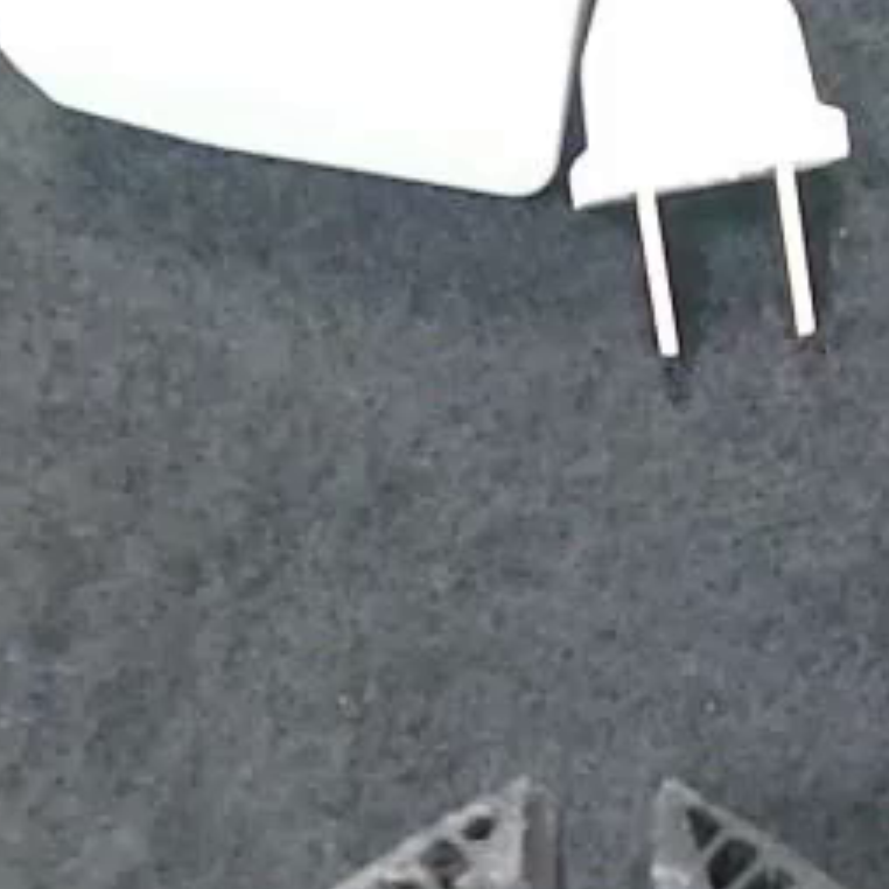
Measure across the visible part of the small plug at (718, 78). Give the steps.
Physical size ≈ 2.0 cm
Opposite edges: (582, 65), (812, 87)
Apparent size = sqrt((812 - 582)^2 + (87 - 65)^2) = 231 px
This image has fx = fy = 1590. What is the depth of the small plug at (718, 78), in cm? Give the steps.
Distance from the camera = focal length * physical size / apparent size = 1590 * 2.0 / 231 = 13.8 cm
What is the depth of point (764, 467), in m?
0.146
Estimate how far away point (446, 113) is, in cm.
13.6
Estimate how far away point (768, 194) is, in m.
0.150
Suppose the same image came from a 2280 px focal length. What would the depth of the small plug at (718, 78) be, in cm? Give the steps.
Distance from the camera = focal length * physical size / apparent size = 2280 * 2.0 / 231 = 19.7 cm
